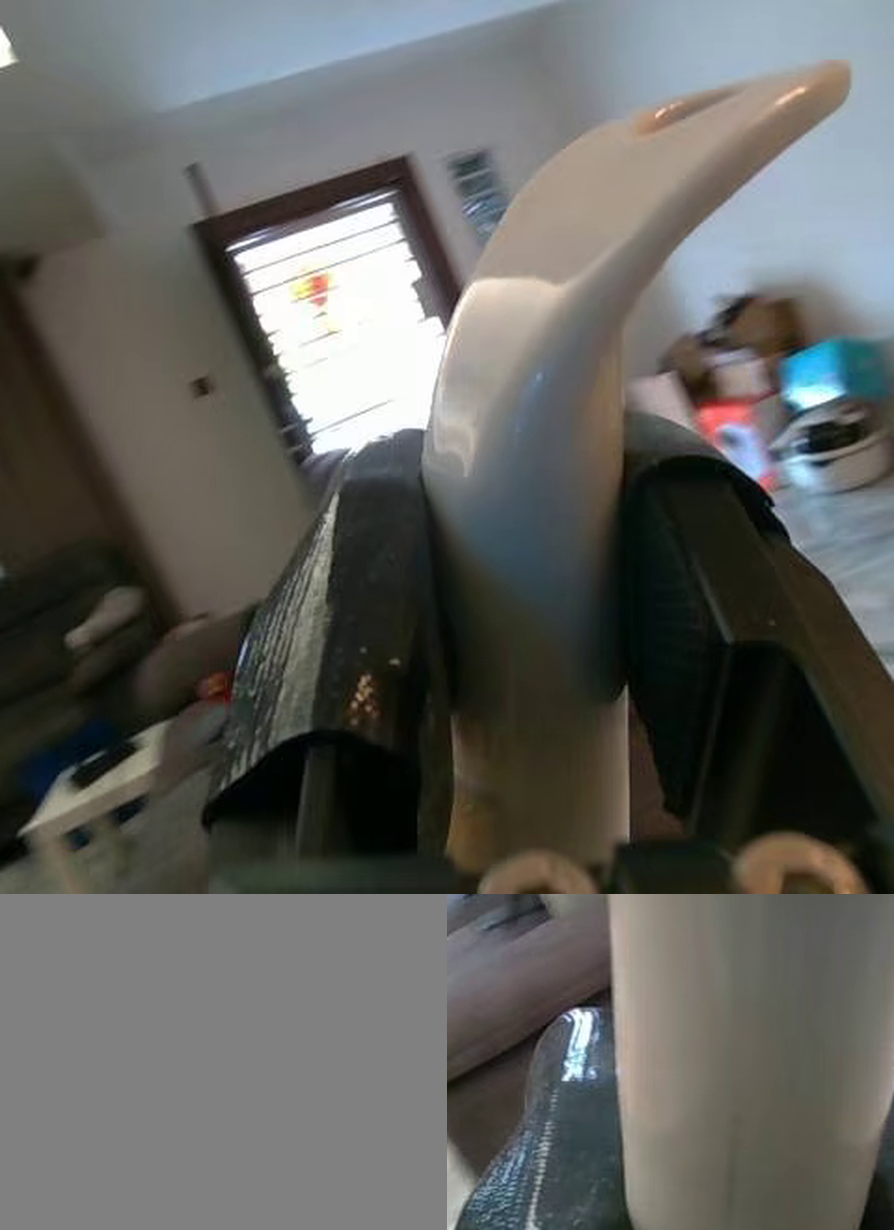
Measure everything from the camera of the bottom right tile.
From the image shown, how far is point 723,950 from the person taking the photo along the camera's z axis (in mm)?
64

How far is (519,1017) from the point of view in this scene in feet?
2.800

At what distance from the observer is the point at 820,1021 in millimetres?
67

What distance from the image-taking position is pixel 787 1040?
0.068 m

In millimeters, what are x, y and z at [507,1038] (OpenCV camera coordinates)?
(-200, -29, 855)

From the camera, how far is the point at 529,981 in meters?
0.863

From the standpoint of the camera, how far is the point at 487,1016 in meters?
0.846

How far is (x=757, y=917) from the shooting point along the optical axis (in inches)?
2.39

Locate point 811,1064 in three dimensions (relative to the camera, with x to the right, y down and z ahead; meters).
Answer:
(0.014, 0.000, 0.068)

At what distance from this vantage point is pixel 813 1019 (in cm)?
6.7

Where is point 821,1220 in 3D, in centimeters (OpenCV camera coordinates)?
(1.3, 1.3, 6.1)

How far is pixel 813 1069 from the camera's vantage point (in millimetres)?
68
